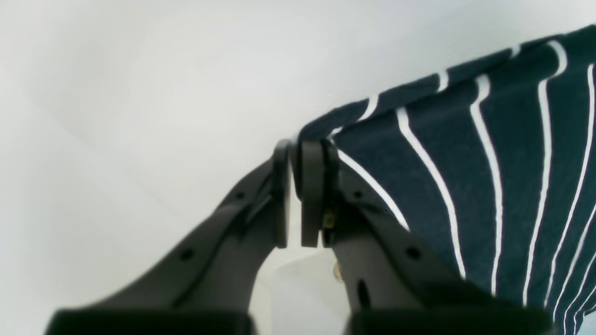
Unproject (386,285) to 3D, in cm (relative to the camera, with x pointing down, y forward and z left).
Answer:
(2.9, 6.4, -2.1)

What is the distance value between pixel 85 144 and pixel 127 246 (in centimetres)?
22.4

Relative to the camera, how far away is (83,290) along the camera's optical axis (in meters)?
0.430

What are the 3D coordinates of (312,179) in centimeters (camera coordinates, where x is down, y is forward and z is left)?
(0.3, 9.6, -0.4)

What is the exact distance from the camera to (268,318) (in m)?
0.679

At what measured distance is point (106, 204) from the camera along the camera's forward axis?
506 millimetres

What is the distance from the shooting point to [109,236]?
0.495 metres

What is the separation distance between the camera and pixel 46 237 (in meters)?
0.404

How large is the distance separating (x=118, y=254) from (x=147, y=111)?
29.0 centimetres

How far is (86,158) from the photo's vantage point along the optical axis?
1.626 ft

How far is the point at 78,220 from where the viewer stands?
453 millimetres

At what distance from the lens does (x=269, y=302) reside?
0.712m

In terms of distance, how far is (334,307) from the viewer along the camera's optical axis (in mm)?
618

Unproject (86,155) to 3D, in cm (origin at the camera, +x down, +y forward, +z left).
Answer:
(-2.9, 49.7, 43.0)
